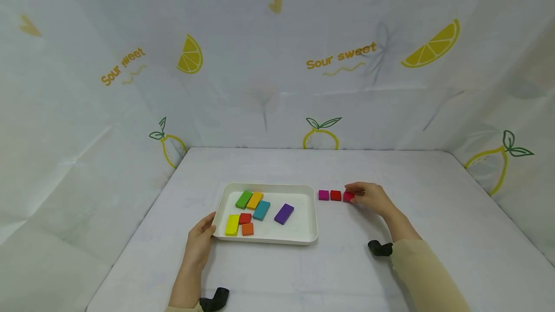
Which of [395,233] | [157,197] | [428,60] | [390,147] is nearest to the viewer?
[395,233]

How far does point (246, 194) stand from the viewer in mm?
621

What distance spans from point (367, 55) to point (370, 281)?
1.912 feet

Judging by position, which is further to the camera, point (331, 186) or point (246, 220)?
point (331, 186)

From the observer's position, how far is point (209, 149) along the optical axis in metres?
0.805

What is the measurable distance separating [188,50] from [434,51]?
2.016ft

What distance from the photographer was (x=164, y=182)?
26.72 inches

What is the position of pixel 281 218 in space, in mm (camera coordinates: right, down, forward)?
(27, 188, 553)

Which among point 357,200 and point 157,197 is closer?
point 357,200

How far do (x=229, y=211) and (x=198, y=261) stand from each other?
0.171m

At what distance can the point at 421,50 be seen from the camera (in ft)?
1.630

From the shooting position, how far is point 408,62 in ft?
1.701

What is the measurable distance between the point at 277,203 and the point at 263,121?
0.307m

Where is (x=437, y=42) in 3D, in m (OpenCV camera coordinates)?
(0.392, -0.300, 0.479)

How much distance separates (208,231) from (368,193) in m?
0.410

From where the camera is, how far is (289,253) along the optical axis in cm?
48.4

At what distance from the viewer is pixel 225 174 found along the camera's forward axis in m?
0.706

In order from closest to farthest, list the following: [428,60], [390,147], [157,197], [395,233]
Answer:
1. [395,233]
2. [428,60]
3. [157,197]
4. [390,147]

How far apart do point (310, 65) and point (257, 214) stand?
46.6cm

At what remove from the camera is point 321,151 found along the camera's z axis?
762 mm

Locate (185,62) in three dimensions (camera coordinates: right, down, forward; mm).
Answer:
(-238, -287, 561)

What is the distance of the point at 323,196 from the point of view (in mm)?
608

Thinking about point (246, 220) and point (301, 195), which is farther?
point (301, 195)
